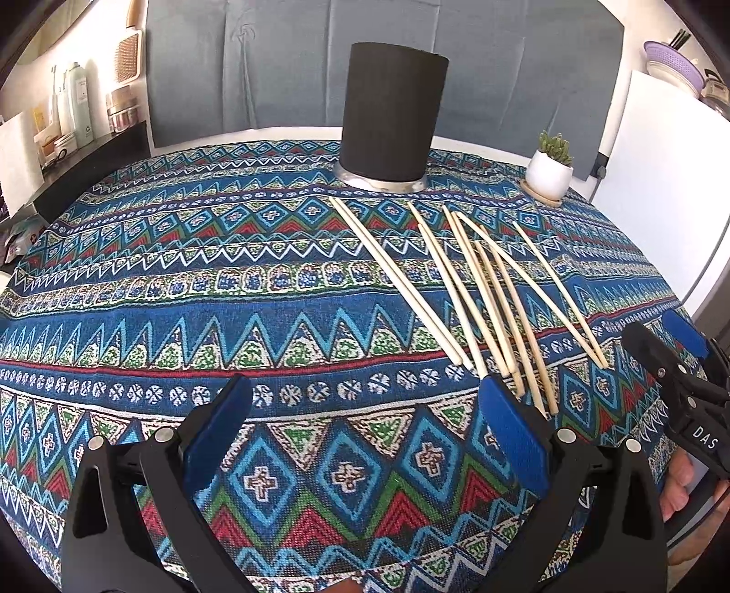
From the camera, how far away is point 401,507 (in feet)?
0.301

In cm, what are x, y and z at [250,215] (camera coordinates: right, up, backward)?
(-10.0, 7.3, -22.9)

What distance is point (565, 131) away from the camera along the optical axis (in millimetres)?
507

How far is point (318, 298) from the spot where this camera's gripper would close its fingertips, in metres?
0.059

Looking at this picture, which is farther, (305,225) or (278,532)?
(305,225)

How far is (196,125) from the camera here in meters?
0.423

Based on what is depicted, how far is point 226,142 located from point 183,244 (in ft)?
1.336

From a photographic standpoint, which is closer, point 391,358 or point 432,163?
point 391,358

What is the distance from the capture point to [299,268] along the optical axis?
184 mm

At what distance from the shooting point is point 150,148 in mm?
420

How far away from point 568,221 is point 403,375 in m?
0.391

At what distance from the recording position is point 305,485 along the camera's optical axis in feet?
0.315

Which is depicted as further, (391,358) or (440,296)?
(440,296)

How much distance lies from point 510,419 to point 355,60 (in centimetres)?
31.6

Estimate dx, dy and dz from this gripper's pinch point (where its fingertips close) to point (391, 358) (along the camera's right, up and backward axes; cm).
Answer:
(1.5, 0.3, -1.4)

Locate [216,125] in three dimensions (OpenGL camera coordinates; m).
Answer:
(-0.298, 0.349, -0.436)

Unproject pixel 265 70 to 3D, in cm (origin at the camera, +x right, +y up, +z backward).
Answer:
(-18.4, 42.7, -37.4)

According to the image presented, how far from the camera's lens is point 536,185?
1.208 feet

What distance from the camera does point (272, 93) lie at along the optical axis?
414 millimetres

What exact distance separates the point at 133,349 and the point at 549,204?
0.529 m

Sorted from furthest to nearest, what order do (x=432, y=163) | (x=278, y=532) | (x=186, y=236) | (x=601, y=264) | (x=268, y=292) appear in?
(x=432, y=163) → (x=601, y=264) → (x=186, y=236) → (x=268, y=292) → (x=278, y=532)

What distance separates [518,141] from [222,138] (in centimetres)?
68.0

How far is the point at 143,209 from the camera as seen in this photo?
233mm

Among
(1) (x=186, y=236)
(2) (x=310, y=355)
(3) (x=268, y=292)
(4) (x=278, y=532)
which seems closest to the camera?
(4) (x=278, y=532)

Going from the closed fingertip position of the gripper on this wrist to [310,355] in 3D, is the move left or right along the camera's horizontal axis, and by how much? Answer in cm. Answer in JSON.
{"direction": "left", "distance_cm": 2.7}

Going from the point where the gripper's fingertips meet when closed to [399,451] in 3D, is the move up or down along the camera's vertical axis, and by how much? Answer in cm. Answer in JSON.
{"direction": "down", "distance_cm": 3.3}

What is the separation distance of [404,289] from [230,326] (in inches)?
4.30
